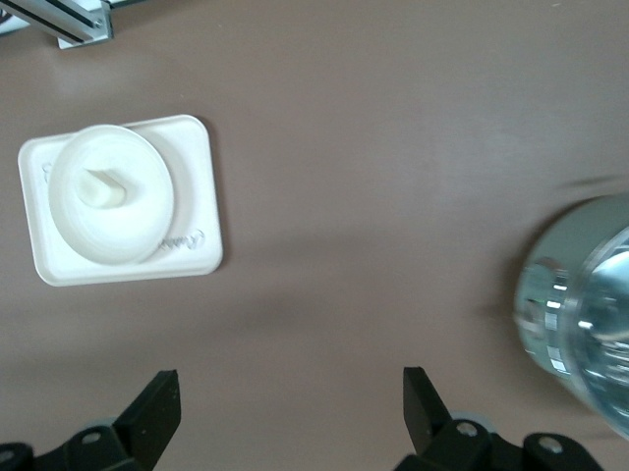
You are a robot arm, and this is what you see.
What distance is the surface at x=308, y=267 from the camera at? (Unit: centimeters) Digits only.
51.4
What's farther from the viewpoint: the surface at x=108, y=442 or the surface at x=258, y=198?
surface at x=258, y=198
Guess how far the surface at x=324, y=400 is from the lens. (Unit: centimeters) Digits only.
52.9
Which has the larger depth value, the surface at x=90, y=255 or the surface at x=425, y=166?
surface at x=90, y=255
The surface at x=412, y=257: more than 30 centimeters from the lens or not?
Yes
